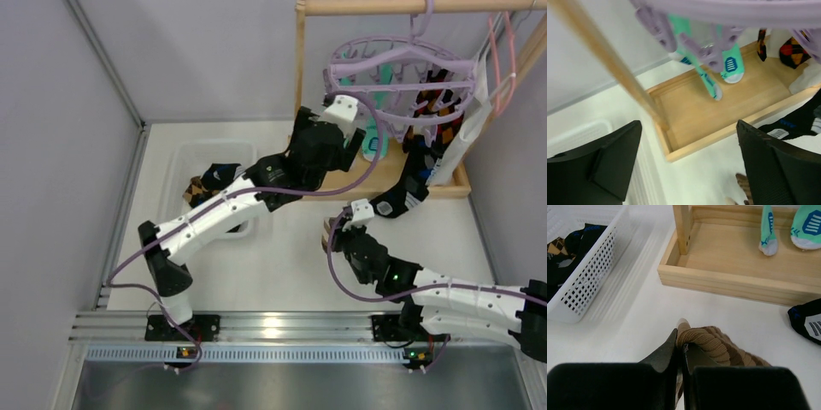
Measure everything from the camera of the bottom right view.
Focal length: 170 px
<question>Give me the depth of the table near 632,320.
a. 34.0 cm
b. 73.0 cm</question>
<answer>a</answer>
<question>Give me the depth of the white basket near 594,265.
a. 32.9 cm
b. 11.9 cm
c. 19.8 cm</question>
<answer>a</answer>
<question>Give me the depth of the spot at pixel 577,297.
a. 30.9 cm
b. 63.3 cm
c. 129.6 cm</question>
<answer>a</answer>
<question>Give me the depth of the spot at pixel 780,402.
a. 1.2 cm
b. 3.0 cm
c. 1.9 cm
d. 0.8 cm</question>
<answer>b</answer>
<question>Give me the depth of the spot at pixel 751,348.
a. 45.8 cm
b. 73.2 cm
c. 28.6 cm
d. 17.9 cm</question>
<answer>c</answer>
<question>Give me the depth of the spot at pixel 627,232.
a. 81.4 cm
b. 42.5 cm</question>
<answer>b</answer>
